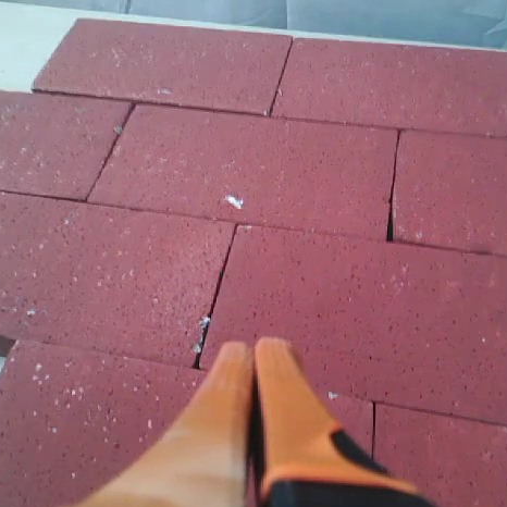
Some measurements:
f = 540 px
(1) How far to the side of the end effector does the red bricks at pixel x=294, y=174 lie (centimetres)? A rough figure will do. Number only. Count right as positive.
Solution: 3
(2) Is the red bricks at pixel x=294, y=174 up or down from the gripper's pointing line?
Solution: down
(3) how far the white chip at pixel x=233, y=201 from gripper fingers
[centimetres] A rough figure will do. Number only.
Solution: 31
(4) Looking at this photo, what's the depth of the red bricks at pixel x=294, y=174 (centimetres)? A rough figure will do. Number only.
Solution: 43
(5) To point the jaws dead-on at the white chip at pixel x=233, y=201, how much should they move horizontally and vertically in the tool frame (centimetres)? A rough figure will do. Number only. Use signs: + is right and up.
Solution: [-2, -5]
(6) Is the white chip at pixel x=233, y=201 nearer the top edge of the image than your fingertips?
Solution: yes
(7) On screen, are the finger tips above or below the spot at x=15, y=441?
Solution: above
